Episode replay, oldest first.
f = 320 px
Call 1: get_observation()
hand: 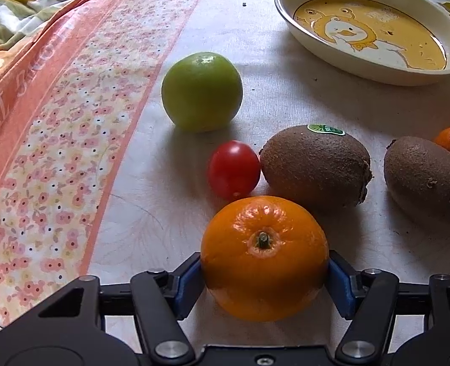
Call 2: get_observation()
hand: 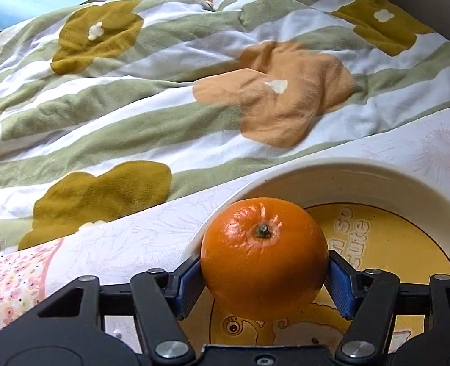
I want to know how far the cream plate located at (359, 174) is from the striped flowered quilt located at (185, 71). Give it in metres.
0.479
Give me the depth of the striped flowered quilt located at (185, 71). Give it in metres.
0.584
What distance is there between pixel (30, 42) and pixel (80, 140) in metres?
0.491
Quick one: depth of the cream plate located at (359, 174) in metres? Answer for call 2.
0.187
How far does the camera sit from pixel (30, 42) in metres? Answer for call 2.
0.720
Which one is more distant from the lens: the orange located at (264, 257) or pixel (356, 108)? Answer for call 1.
pixel (356, 108)
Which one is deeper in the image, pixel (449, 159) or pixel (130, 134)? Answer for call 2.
pixel (130, 134)
